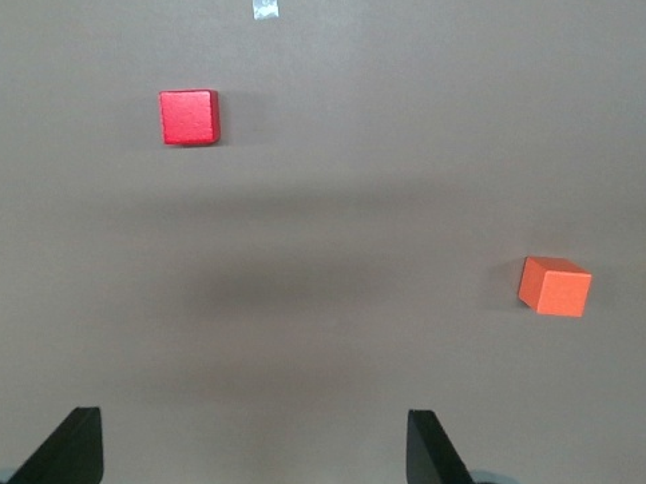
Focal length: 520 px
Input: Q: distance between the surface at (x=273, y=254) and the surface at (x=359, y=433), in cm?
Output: 25.2cm
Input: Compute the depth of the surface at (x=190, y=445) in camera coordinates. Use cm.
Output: 63.2cm
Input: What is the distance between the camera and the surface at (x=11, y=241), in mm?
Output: 543mm
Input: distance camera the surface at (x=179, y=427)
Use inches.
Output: 24.5in
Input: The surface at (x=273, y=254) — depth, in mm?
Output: 570mm
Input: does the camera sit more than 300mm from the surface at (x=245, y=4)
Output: Yes
